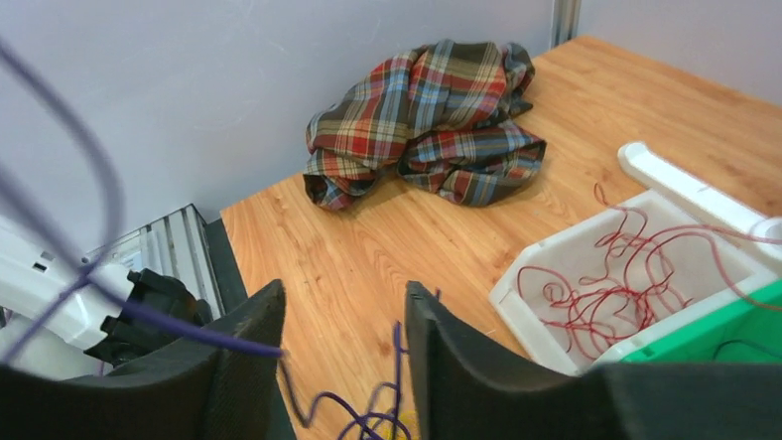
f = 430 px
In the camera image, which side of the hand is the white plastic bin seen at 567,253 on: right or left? Right.
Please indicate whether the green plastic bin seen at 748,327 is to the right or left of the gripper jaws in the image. Right.
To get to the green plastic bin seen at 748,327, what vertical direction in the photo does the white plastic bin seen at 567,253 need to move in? Down.
